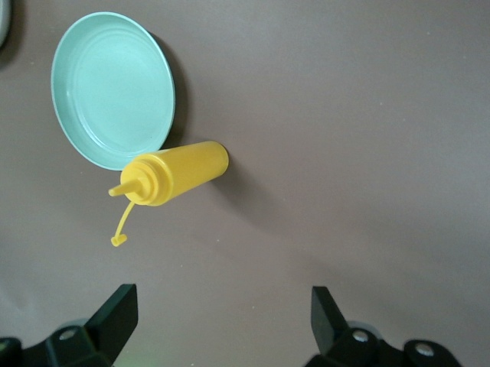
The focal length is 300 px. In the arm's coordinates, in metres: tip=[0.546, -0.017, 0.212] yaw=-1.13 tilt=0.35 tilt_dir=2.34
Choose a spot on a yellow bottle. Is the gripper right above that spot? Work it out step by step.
Yellow bottle: at (157, 176)
Spot straight below the gripper: (293, 196)
Gap right in the picture ≈ -0.088 m
Gap up in the picture ≈ 0.048 m
Picture right, in the arm's axes = (cos(yaw), sin(yaw)) = (cos(-1.13), sin(-1.13)) = (0.427, -0.904)
Picture up, in the arm's axes = (-sin(yaw), cos(yaw)) = (0.904, 0.427)
Move = gap right × picture right + gap up × picture up = -0.088 × (0.427, -0.904) + 0.048 × (0.904, 0.427) = (0.006, 0.100) m
New position = tip + move = (0.546, -0.017) + (0.006, 0.100) = (0.552, 0.083) m
Distance to move = √(0.006² + 0.100²) = 0.100 m
Lined up (within 0.02 m)? 0.100 ≥ 0.02, so no
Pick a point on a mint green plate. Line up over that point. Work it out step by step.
Mint green plate: at (112, 92)
Spot straight below the gripper: (293, 196)
Gap right in the picture ≈ -0.252 m
Gap up in the picture ≈ 0.130 m
Picture right, in the arm's axes = (cos(yaw), sin(yaw)) = (cos(-1.13), sin(-1.13)) = (0.427, -0.904)
Picture up, in the arm's axes = (-sin(yaw), cos(yaw)) = (0.904, 0.427)
Move = gap right × picture right + gap up × picture up = -0.252 × (0.427, -0.904) + 0.130 × (0.904, 0.427) = (0.010, 0.283) m
New position = tip + move = (0.546, -0.017) + (0.010, 0.283) = (0.556, 0.266) m
Distance to move = √(0.010² + 0.283²) = 0.283 m
Lined up before the move (within 0.02 m)? 0.283 ≥ 0.02, so no
